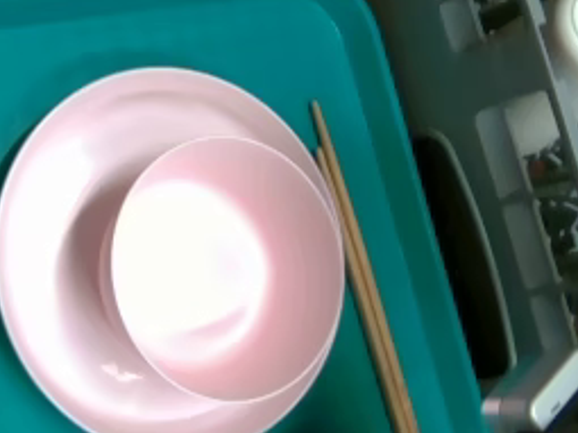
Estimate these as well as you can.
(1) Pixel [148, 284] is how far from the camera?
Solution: 35.0 cm
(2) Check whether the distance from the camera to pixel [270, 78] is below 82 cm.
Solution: Yes
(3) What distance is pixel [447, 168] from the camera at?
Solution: 45.1 cm
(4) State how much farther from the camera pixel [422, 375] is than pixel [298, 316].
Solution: 7.6 cm
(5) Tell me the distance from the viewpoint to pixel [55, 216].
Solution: 32.9 cm
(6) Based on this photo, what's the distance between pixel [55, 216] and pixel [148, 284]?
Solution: 5.6 cm
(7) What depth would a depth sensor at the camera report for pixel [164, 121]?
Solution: 36.5 cm
